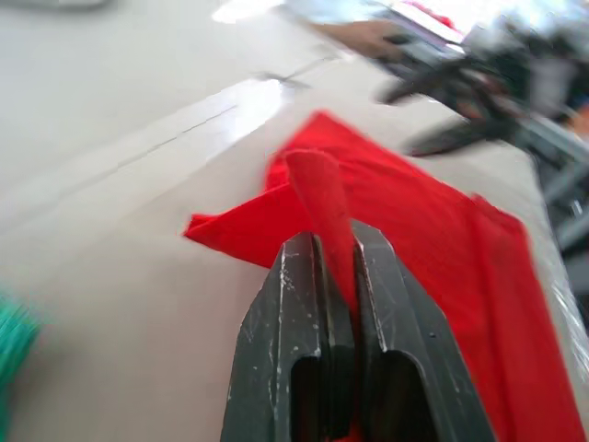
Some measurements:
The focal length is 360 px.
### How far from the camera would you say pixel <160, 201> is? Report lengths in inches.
about 9.6 in

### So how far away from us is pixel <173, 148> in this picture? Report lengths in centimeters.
about 29.0 cm

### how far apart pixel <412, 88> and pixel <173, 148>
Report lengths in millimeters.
about 210 mm

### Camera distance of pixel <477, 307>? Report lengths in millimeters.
about 256 mm

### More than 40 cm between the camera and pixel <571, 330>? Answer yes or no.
no

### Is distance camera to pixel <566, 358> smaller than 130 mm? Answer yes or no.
no

